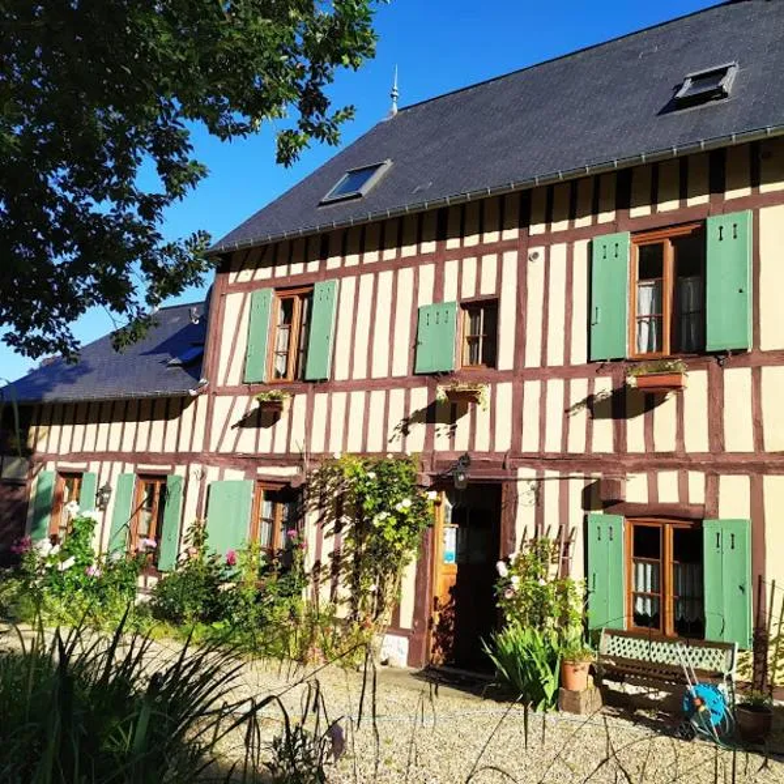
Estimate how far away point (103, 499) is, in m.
9.711
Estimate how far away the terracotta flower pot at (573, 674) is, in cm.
564.5
